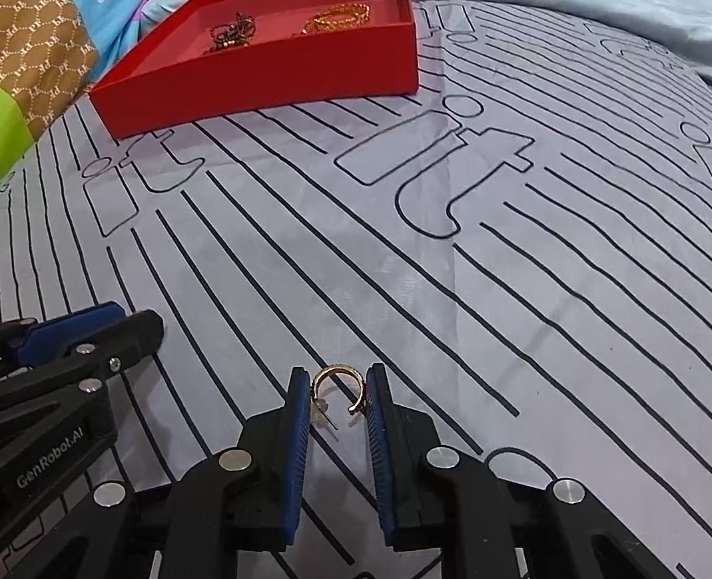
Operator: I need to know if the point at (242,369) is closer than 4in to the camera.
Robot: No.
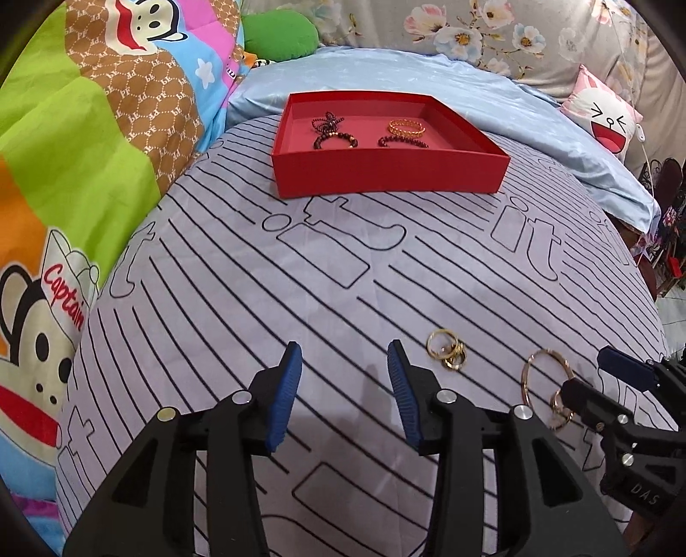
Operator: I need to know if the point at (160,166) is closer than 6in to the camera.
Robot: No.
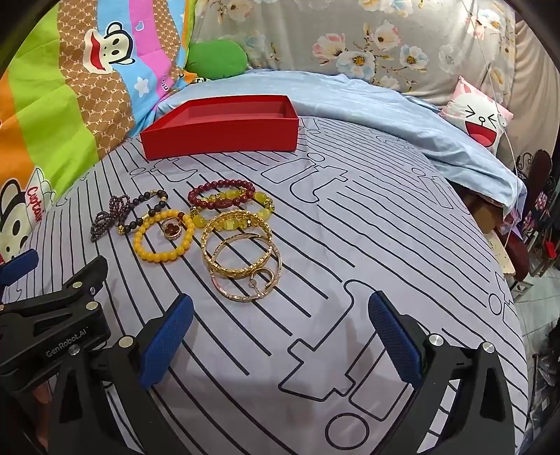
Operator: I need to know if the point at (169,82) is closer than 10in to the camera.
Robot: No.
